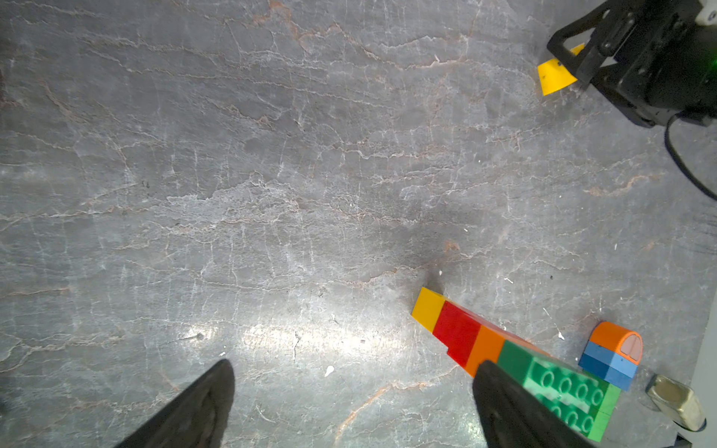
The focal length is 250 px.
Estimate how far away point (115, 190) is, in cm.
17.7
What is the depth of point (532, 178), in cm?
30.0
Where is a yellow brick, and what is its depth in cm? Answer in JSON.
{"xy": [429, 304], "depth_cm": 24.6}
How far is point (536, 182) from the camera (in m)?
0.303
